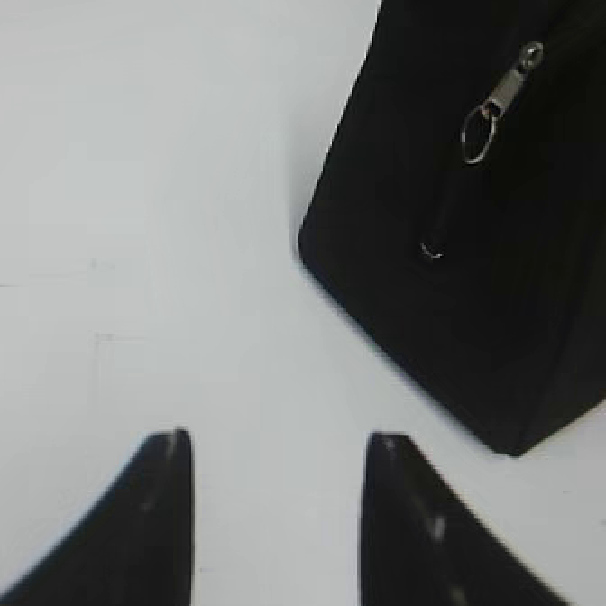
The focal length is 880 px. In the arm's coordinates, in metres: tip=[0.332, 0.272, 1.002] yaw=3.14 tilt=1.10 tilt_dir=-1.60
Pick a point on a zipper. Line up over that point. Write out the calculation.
Zipper: pixel (523, 56)
Spot straight below the gripper: below the picture
Error right in the picture ≈ 0.084 m
Error up in the picture ≈ 0.188 m
Picture right, in the arm's axes = (cos(yaw), sin(yaw)) = (cos(3.14), sin(3.14)) = (-1.000, 0.002)
Picture up, in the arm's axes = (-sin(yaw), cos(yaw)) = (-0.002, -1.000)
Move = error right · picture right + error up · picture up = 0.084 · (-1.000, 0.002) + 0.188 · (-0.002, -1.000) = (-0.084, -0.188) m
Goal = tip + move = (0.332, 0.272) + (-0.084, -0.188) = (0.248, 0.084) m
Distance to move = √((-0.084)² + (-0.188)²) = 0.206 m
Lined up to begin with (within 0.02 m)? 0.206 ≥ 0.02, so no
